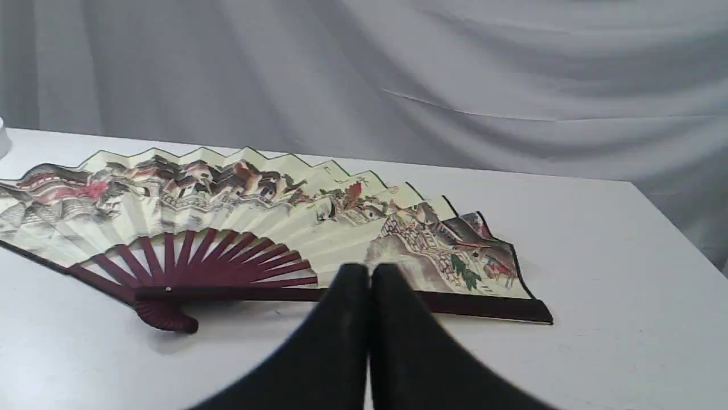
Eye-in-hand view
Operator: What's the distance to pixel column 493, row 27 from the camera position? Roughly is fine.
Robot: 1184 mm
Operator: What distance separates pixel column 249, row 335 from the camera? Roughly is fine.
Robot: 390 mm
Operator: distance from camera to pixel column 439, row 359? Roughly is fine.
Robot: 74 mm
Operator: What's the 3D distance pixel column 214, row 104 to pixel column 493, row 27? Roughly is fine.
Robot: 708 mm
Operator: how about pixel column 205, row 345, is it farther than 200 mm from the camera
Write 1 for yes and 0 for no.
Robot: 1
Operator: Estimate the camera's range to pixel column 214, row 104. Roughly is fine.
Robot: 1302 mm
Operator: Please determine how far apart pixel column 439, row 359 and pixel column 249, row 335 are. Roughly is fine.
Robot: 345 mm
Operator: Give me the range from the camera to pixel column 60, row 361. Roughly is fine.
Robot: 353 mm
